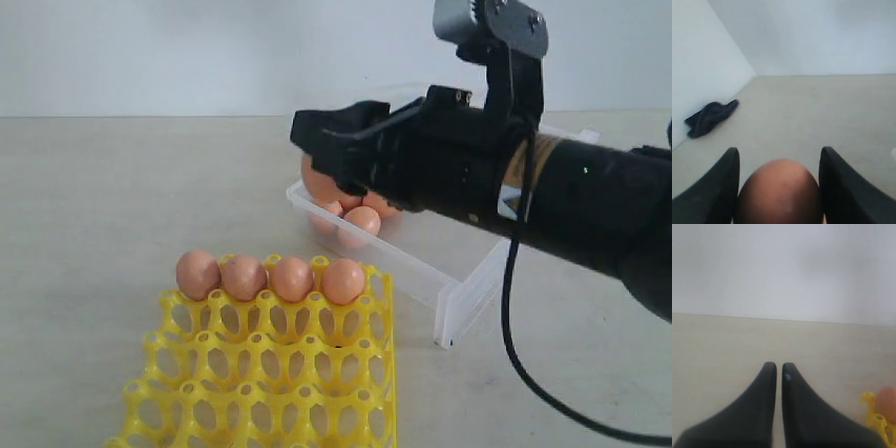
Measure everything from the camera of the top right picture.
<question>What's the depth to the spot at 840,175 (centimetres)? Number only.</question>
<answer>8.7</answer>
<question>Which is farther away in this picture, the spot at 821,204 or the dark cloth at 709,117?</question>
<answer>dark cloth at 709,117</answer>
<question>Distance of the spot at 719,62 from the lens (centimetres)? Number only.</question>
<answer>84.5</answer>
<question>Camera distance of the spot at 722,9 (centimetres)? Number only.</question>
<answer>74.3</answer>
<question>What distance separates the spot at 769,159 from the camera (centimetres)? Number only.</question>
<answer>10.2</answer>
